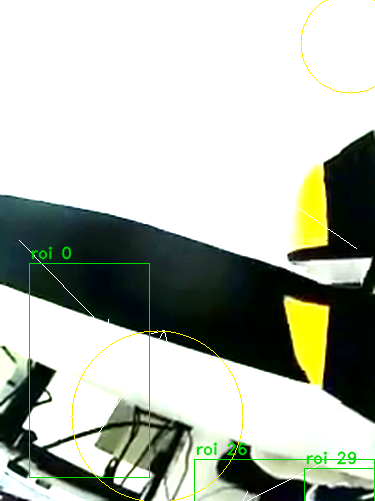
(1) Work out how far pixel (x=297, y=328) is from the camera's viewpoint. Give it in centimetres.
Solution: ~10.5 centimetres.
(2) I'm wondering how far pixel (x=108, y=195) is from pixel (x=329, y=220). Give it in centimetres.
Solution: ~10.8 centimetres.
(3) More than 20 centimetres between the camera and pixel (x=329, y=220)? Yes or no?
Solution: No.
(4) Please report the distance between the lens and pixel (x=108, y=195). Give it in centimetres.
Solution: ~17.0 centimetres.
